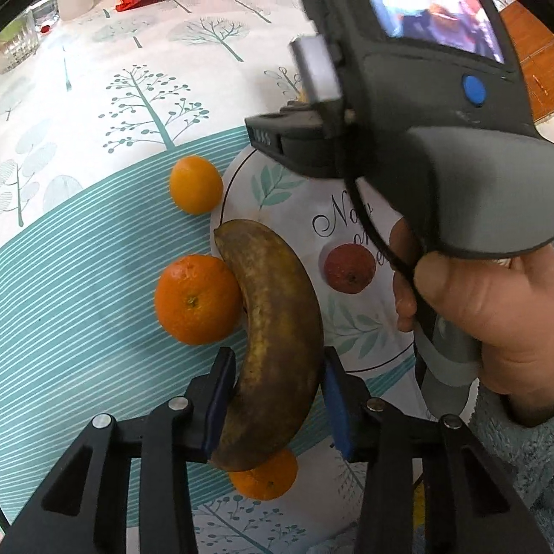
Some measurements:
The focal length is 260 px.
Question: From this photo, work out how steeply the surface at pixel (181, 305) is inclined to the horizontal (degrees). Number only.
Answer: 22

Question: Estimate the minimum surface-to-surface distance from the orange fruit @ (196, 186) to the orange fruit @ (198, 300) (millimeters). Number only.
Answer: 30

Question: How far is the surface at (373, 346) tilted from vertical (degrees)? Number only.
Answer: 90

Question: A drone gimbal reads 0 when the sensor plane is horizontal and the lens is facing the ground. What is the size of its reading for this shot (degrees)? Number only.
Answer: 19

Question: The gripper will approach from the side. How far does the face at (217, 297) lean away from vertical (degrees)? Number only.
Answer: 76

